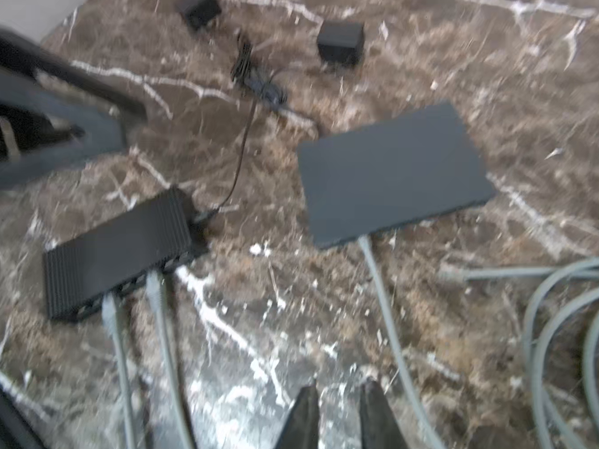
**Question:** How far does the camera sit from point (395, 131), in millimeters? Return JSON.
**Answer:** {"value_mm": 276}

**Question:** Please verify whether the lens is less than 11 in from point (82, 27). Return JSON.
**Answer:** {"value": false}

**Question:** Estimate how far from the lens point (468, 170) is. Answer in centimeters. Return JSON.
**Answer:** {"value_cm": 24.4}

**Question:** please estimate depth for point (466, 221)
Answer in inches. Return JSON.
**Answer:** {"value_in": 9.9}

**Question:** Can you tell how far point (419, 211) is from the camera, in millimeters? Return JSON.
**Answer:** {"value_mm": 241}

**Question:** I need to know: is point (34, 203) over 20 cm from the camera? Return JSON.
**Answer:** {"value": true}

